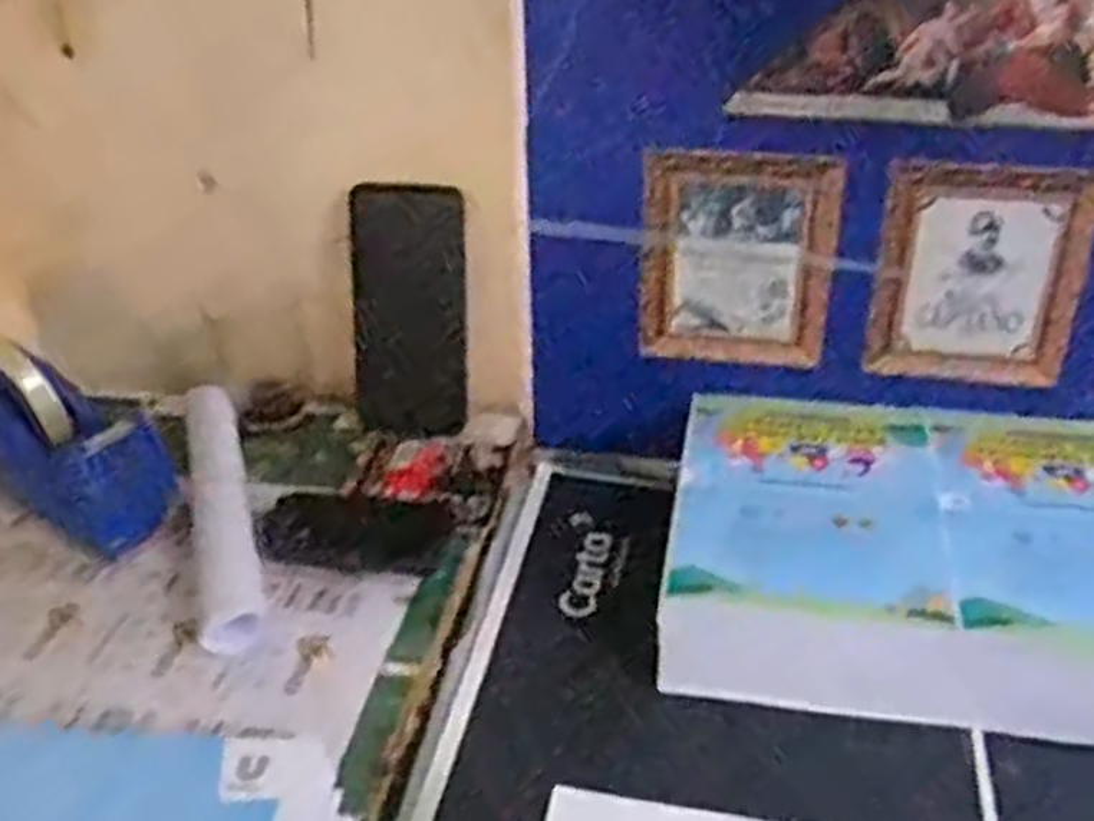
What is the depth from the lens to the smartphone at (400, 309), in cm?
79.9
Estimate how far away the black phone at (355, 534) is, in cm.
69.9
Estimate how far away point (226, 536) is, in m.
0.679
